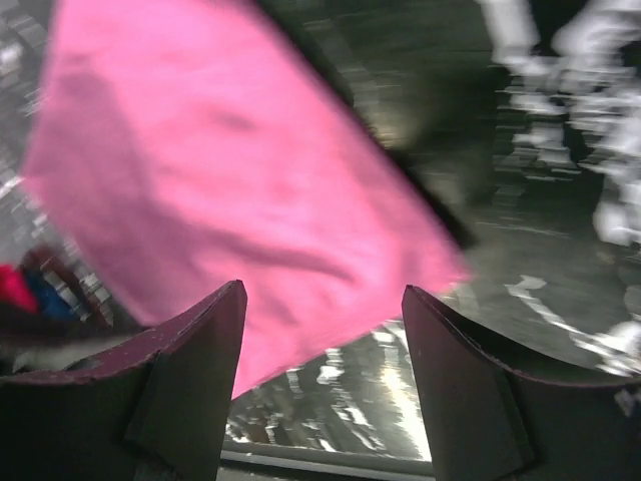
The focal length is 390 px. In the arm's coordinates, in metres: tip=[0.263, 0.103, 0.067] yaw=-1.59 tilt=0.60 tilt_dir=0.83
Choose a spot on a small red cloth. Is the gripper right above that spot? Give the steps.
Small red cloth: pixel (14, 290)
Going straight down, the gripper lands at: (374, 235)
Offset right in the picture ~ -0.378 m
Offset up in the picture ~ -0.137 m
Picture right, in the arm's axes = (cos(yaw), sin(yaw)) = (cos(-1.59), sin(-1.59)) = (-0.019, -1.000)
Picture up, in the arm's axes = (-sin(yaw), cos(yaw)) = (1.000, -0.019)
Move = offset right * picture right + offset up * picture up = -0.378 * (-0.019, -1.000) + (-0.137) * (1.000, -0.019) = (-0.130, 0.381) m
Target = tip + move = (0.263, 0.103) + (-0.130, 0.381) = (0.133, 0.484) m
Distance to move = sqrt((-0.130)**2 + 0.381**2) = 0.403 m
Lined up (within 0.02 m)? 0.403 >= 0.02, so no
